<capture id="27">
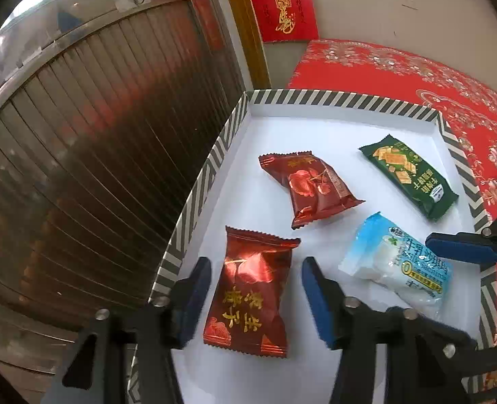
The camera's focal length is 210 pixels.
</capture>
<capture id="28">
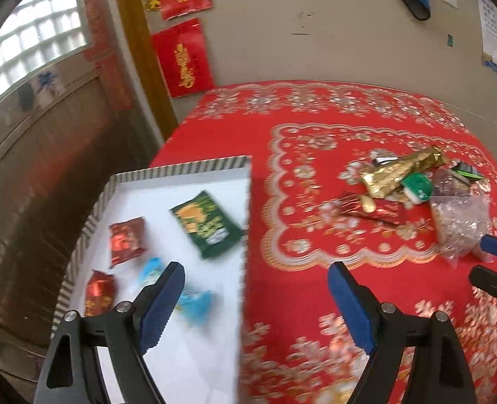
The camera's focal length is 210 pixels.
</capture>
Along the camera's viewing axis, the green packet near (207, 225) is 22.3 cm out.
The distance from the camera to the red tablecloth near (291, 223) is 22.5 cm.
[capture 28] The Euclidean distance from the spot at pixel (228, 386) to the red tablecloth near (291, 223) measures 17.7 cm.
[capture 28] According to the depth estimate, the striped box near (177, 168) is 26.8 cm from the camera.
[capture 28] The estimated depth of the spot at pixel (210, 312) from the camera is 16.9 cm.
